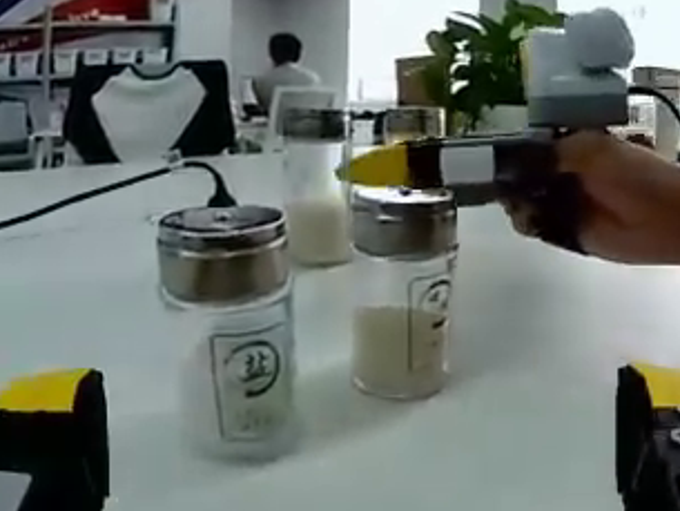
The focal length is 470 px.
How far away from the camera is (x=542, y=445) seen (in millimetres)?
164

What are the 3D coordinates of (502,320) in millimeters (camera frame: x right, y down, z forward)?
(98, 42, 275)

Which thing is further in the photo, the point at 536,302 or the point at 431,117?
the point at 431,117

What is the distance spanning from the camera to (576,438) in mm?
164

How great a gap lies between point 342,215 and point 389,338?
18.7cm

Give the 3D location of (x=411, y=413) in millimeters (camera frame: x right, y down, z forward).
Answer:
(29, 69, 193)

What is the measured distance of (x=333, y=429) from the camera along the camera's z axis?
18.4cm

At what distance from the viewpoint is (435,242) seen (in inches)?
7.25

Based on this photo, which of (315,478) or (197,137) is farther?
(197,137)

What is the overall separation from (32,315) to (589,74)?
14.84 inches

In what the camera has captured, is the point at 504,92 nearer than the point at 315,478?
No

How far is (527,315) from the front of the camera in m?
0.28

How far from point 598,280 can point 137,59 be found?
502.0cm

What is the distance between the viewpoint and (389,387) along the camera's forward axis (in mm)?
201

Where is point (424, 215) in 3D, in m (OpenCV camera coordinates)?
(0.033, -0.015, 0.181)

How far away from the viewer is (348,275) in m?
0.35

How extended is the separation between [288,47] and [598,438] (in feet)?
9.30

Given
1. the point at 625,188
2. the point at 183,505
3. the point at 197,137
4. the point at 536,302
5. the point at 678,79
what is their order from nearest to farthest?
the point at 183,505
the point at 625,188
the point at 536,302
the point at 678,79
the point at 197,137

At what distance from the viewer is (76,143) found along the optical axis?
1061 mm

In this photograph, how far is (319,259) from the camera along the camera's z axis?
14.51 inches

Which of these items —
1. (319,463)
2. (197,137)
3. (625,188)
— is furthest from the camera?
(197,137)

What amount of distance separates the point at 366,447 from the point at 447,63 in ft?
3.26

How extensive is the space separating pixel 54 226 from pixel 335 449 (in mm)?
444
